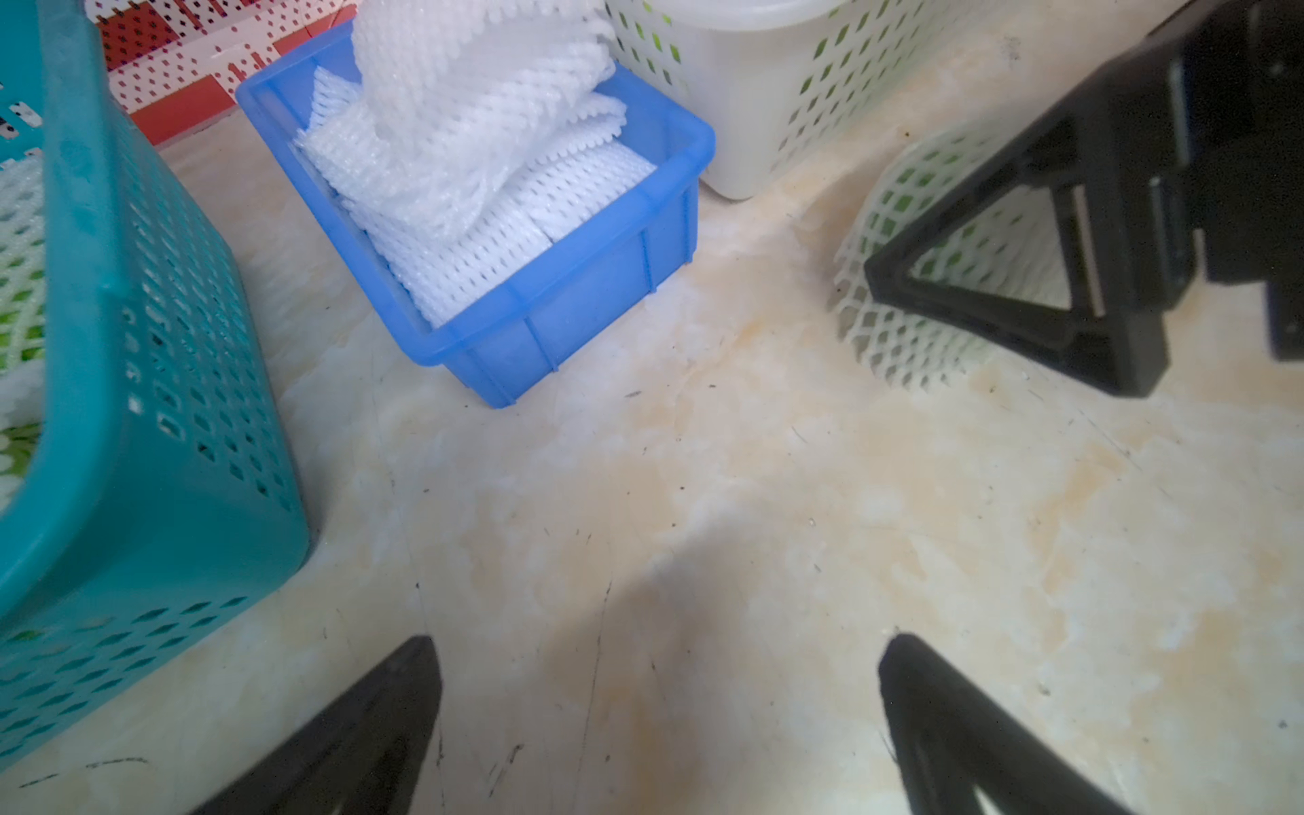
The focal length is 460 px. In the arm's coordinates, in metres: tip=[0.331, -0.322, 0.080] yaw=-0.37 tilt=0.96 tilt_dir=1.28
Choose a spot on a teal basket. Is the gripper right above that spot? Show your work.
Teal basket: at (151, 524)
Going straight down, the gripper lands at: (682, 660)
Gap right in the picture ≈ -0.125 m
Gap up in the picture ≈ 0.028 m
Picture right, in the arm's axes = (cos(yaw), sin(yaw)) = (cos(-0.37), sin(-0.37)) = (0.932, -0.362)
Picture up, in the arm's axes = (-sin(yaw), cos(yaw)) = (0.362, 0.932)
Move = gap right · picture right + gap up · picture up = -0.125 · (0.932, -0.362) + 0.028 · (0.362, 0.932) = (-0.106, 0.071) m
Goal = tip + move = (0.331, -0.322) + (-0.106, 0.071) = (0.225, -0.251) m
Distance to move = √((-0.106)² + 0.071²) = 0.128 m
Lined up (within 0.02 m)? 0.128 ≥ 0.02, so no
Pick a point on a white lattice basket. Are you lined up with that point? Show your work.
White lattice basket: at (776, 69)
Going straight down, the gripper lands at: (682, 660)
Gap right in the picture ≈ 0.042 m
Gap up in the picture ≈ 0.163 m
Picture right, in the arm's axes = (cos(yaw), sin(yaw)) = (cos(-0.37), sin(-0.37)) = (0.932, -0.362)
Picture up, in the arm's axes = (-sin(yaw), cos(yaw)) = (0.362, 0.932)
Move = gap right · picture right + gap up · picture up = 0.042 · (0.932, -0.362) + 0.163 · (0.362, 0.932) = (0.098, 0.137) m
Goal = tip + move = (0.331, -0.322) + (0.098, 0.137) = (0.429, -0.185) m
Distance to move = √(0.098² + 0.137²) = 0.168 m
Lined up (within 0.02 m)? 0.168 ≥ 0.02, so no
